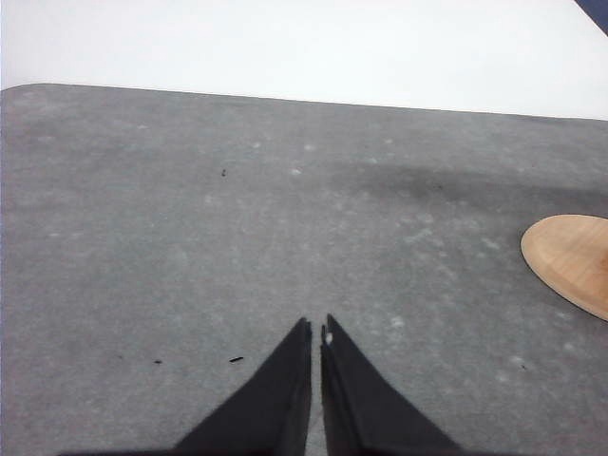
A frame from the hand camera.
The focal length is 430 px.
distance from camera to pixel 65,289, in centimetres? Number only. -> 29.3
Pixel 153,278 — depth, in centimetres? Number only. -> 30.9
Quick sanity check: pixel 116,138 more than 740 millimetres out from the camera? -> No.
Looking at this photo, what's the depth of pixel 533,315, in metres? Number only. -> 0.310
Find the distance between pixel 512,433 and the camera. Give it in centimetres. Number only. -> 23.0
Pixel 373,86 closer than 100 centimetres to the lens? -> Yes.
